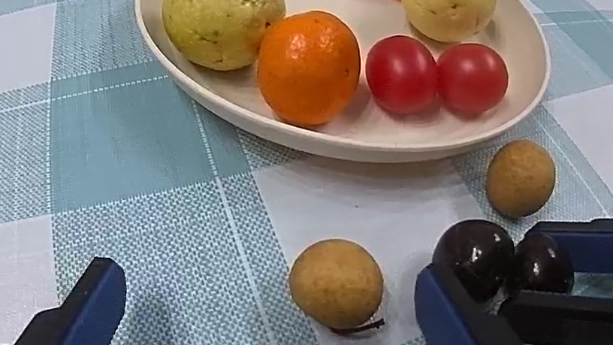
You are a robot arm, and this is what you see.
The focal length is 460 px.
### Not the length, the width: how wide is the small tan round fruit at (x=336, y=282)?
2.6 centimeters.

### Along the viewing direction, how far away is the small tan round fruit at (x=336, y=282)?
11.4 centimeters.

